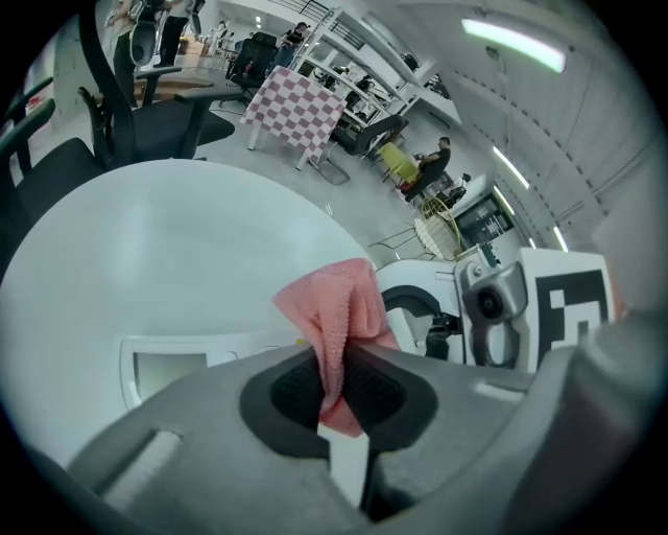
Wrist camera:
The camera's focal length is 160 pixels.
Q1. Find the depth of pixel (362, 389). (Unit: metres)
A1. 0.07 m

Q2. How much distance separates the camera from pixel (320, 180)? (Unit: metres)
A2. 1.66 m

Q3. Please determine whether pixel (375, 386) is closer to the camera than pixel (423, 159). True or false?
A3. True

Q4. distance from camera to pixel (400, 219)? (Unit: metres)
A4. 2.48 m

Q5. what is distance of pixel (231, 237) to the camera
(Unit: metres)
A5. 0.14 m

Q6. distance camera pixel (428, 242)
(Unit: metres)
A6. 1.24 m

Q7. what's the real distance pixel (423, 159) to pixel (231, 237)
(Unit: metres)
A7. 3.83 m

